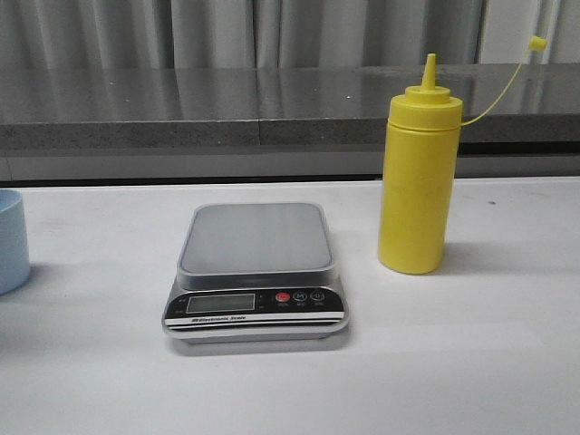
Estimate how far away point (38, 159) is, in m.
0.660
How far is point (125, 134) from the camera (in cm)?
63.2
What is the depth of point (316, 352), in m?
0.338
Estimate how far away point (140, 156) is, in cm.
66.2
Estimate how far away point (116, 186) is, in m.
0.655
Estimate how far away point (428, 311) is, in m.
0.381
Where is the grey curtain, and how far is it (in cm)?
(35, 34), 126.7 cm
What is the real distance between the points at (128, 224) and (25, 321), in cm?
18.4
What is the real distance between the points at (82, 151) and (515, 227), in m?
0.595
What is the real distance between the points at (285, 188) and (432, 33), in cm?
83.4
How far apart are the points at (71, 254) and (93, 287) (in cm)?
8.0
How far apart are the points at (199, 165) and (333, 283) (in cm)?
35.9
